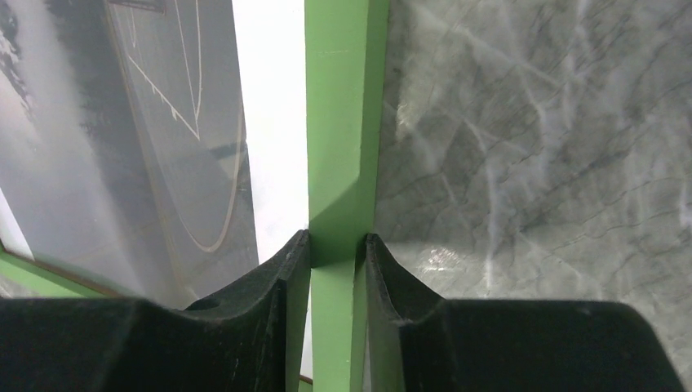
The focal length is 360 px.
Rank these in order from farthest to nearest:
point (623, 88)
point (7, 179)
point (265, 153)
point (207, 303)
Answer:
point (7, 179) → point (265, 153) → point (623, 88) → point (207, 303)

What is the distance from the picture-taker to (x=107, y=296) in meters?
0.260

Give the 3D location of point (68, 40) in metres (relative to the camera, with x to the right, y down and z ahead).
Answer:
(-0.136, -0.074, 0.168)

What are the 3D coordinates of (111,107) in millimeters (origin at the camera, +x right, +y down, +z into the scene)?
(-121, -44, 177)

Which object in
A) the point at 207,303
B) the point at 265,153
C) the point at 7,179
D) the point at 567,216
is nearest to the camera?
the point at 207,303

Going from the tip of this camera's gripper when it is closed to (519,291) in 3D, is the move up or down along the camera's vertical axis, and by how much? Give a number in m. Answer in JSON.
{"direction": "down", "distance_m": 0.020}

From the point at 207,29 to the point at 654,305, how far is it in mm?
193

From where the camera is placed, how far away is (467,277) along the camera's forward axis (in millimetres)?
145

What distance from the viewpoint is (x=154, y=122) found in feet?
0.560

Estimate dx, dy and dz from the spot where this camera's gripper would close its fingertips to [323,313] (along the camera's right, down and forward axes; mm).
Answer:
(-8, 36, 13)

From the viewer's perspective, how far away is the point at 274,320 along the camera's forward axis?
0.250ft

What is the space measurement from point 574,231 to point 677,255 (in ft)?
0.098

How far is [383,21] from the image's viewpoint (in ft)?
0.376

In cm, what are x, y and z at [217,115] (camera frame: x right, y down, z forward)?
(-6.0, -3.5, 15.6)

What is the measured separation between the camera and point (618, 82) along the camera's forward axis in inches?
3.94

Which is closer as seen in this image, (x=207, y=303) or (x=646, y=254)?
(x=207, y=303)

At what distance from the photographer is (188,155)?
0.173m

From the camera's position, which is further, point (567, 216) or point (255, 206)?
point (255, 206)

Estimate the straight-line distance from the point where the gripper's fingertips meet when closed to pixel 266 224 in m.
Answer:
0.045

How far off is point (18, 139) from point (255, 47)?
0.625 feet

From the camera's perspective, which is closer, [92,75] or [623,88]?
[623,88]

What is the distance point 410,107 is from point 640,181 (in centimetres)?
7.6

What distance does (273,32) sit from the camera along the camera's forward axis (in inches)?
5.11

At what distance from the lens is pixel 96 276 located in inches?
10.03

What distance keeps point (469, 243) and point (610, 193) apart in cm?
4.9

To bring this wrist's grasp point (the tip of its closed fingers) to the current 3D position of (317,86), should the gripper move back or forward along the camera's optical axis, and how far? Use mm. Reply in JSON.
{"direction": "back", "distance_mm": 29}

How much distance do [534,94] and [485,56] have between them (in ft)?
0.062
